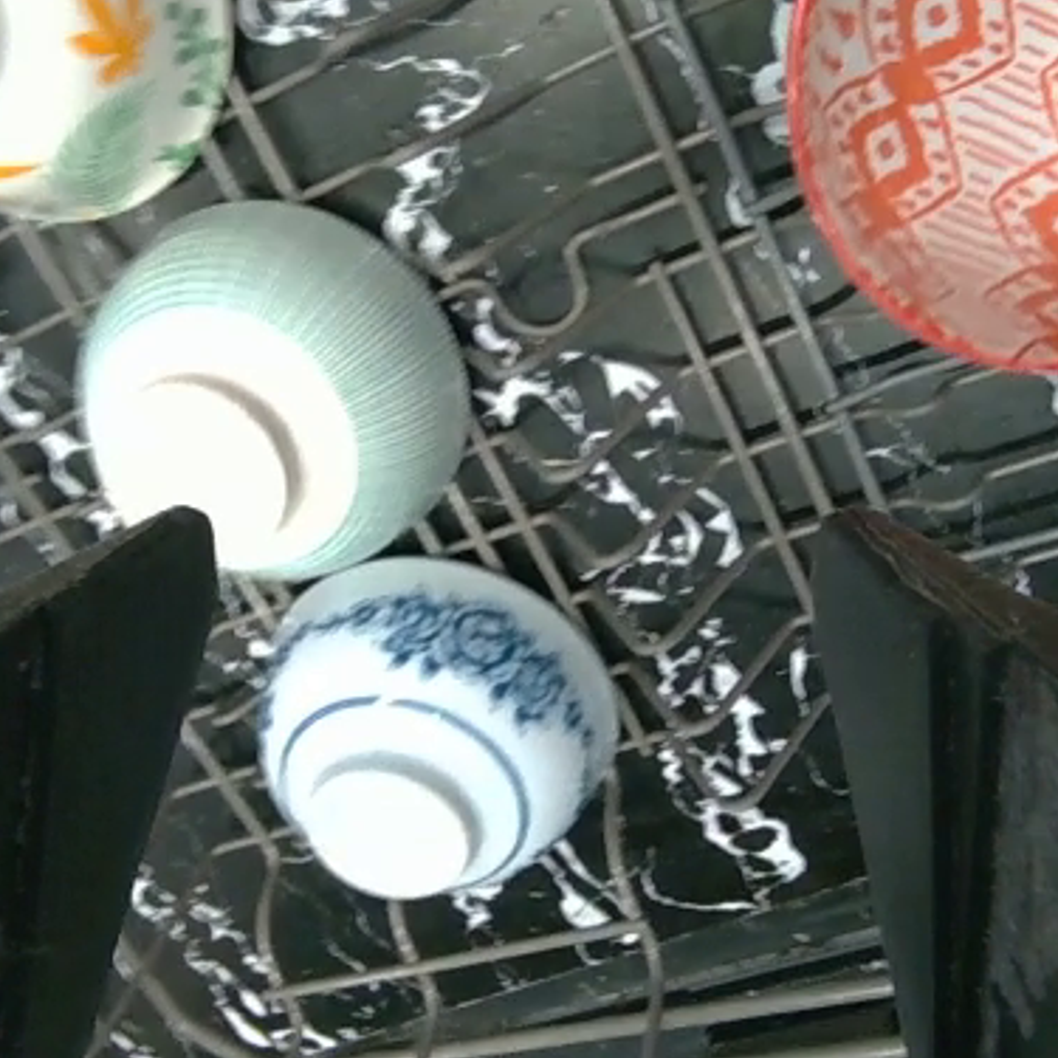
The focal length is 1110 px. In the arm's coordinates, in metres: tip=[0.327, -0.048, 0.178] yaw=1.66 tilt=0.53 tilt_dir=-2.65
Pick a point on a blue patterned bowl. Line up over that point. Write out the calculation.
Blue patterned bowl: at (438, 729)
Where the gripper would land: (666, 232)
Offset right in the picture ~ -0.051 m
Offset up in the picture ~ -0.131 m
Picture right, in the arm's axes = (cos(yaw), sin(yaw)) = (cos(1.66), sin(1.66)) = (-0.089, 0.996)
Picture up, in the arm's axes = (-sin(yaw), cos(yaw)) = (-0.996, -0.089)
Move = offset right * picture right + offset up * picture up = -0.051 * (-0.089, 0.996) + (-0.131) * (-0.996, -0.089) = (0.135, -0.039) m
Target = tip + move = (0.327, -0.048) + (0.135, -0.039) = (0.462, -0.087) m
Distance to move = sqrt(0.135**2 + (-0.039)**2) = 0.141 m
Lined up before the move (within 0.02 m)? 0.141 >= 0.02, so no
